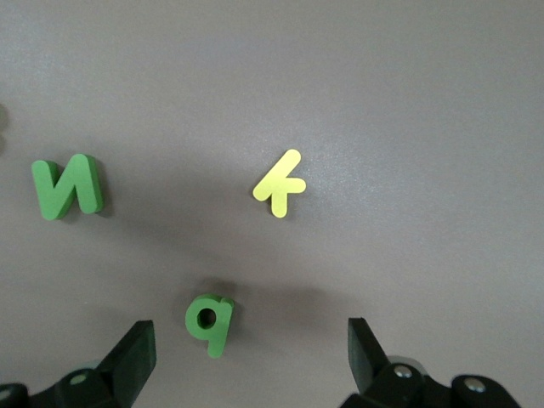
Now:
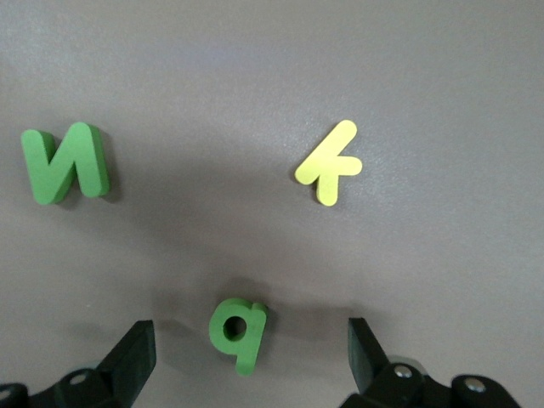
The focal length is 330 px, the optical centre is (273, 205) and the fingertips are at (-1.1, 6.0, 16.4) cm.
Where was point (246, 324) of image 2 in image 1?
[215, 315]
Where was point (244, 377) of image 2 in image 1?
[215, 359]
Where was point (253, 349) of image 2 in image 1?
[222, 336]
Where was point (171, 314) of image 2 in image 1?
[154, 307]
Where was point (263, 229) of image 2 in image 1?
[228, 237]
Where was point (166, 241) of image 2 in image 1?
[150, 248]
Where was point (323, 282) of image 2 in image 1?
[279, 278]
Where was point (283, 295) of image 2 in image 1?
[246, 290]
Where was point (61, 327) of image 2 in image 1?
[63, 321]
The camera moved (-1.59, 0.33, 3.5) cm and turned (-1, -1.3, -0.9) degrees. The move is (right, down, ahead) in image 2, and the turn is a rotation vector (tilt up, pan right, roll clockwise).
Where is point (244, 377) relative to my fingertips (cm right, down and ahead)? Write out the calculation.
Match in image 1: (215, 359)
Lens distortion: small
With the camera's turn undone = (215, 359) rotated by (1, 1.3, 0.9) degrees = (221, 351)
Parallax in y = 351 - 377 = -26 px
Pixels from centre = 351 - 205 = 146 px
Depth = (focal length * move down - pixels from centre * move ahead) / parallax = (330 * 0.33 - 146 * 3.5) / (-26) = (108.9 - 511) / (-26) = -402.1 / (-26) = 15.5 cm
Right of the camera = (x - centre x) * depth / focal length = (244 - 273) * 15.5 / 330 = -1.4 cm
Down from the camera = (y - centre y) * depth / focal length = (377 - 205) * 15.5 / 330 = 8.1 cm
Offset = (right, down, depth) - fingertips = (-1.4, 8.1, 15.5) - (-1.1, 6.0, 16.4) = (-0.3, 2.1, -0.9) cm
Between the fingers? no
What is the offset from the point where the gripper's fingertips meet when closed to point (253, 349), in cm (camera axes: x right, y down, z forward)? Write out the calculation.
Match in image 1: (222, 336)
Lens distortion: small
With the camera's turn undone = (222, 336) rotated by (1, 1.3, 0.9) degrees = (228, 328)
Parallax in x = 228 - 253 = -25 px
Pixels from centre = 228 - 273 = -45 px
Depth = (focal length * move right - pixels from centre * move ahead) / parallax = (330 * (-1.59) - (-45) * 3.5) / (-25) = (-524.7 - (-157.5)) / (-25) = -367.2 / (-25) = 14.7 cm
Right of the camera = (x - centre x) * depth / focal length = (253 - 273) * 14.7 / 330 = -0.9 cm
Down from the camera = (y - centre y) * depth / focal length = (349 - 205) * 14.7 / 330 = 6.4 cm
Offset = (right, down, depth) - fingertips = (-0.9, 6.4, 14.7) - (-1.1, 6.0, 16.4) = (0.2, 0.4, -1.7) cm
Between the fingers? yes
